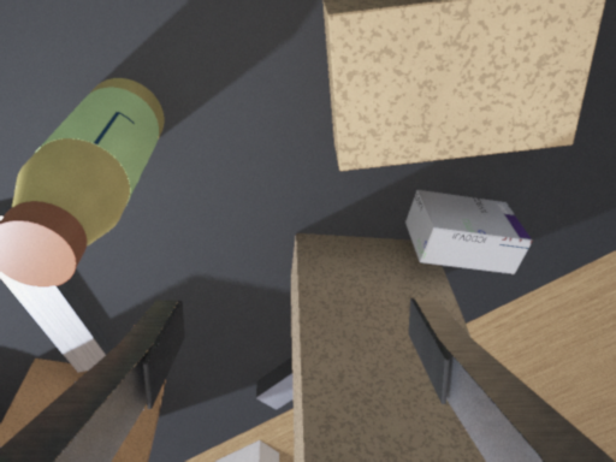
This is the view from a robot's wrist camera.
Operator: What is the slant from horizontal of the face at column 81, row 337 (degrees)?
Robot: 0°
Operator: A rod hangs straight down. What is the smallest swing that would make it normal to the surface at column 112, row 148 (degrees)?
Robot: 90°
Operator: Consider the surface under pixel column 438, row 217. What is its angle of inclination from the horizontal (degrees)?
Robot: 90°
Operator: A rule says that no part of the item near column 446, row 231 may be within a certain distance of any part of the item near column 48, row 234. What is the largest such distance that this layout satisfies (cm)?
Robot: 16.1 centimetres
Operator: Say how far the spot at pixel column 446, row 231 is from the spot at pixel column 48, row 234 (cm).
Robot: 20.4 centimetres
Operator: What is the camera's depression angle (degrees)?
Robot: 54°
